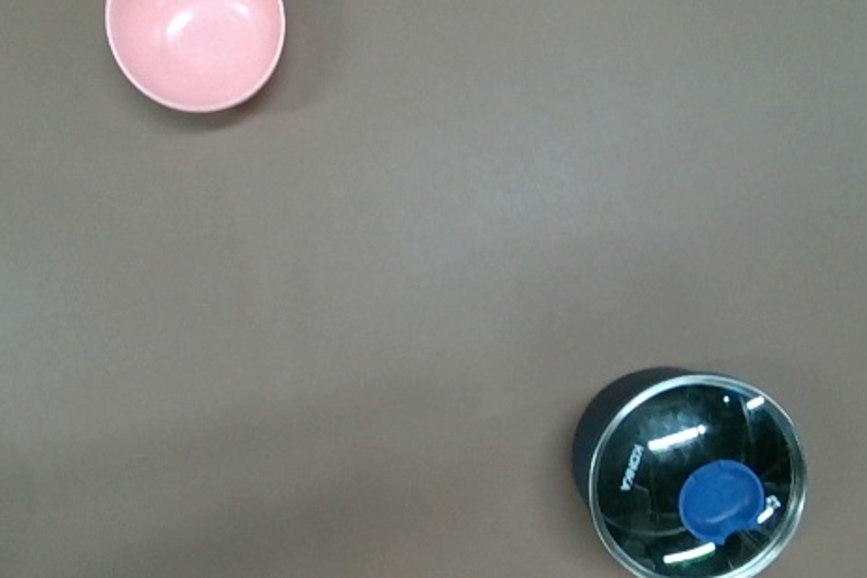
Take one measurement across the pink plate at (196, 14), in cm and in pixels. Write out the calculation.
True size: about 13.7 cm
Edge pixels: (106, 20), (284, 20)
Size in pixels = 284 - 106 = 178 px
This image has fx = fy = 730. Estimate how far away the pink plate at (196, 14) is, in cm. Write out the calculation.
Distance from the camera = focal length * true size / size in pixels = 730 * 13.7 / 178 = 56.2 cm
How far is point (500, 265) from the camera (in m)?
0.629
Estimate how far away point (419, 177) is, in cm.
62.1
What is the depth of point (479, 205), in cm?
62.4
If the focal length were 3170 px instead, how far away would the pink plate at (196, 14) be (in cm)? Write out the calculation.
Distance from the camera = focal length * true size / size in pixels = 3170 * 13.7 / 178 = 244.0 cm
